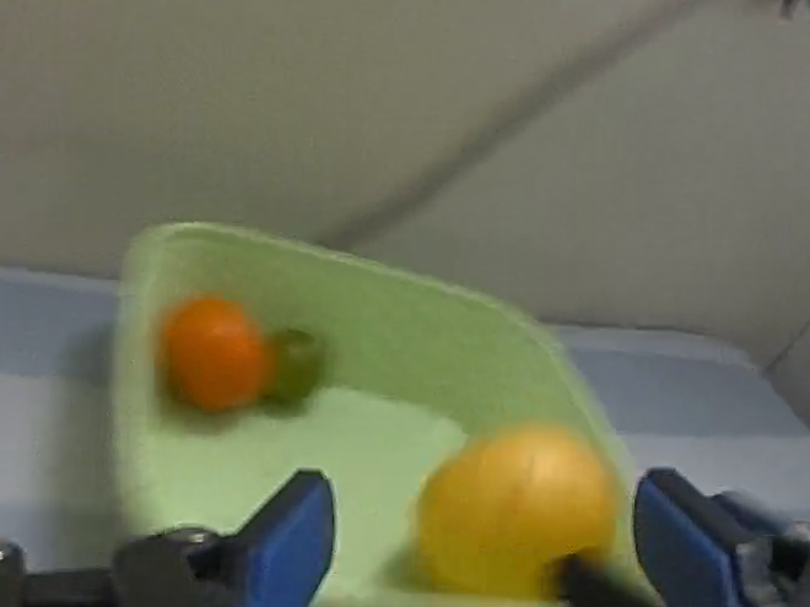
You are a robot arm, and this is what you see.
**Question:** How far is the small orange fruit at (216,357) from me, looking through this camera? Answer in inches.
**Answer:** 12 inches

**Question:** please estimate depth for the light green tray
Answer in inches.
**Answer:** 16 inches

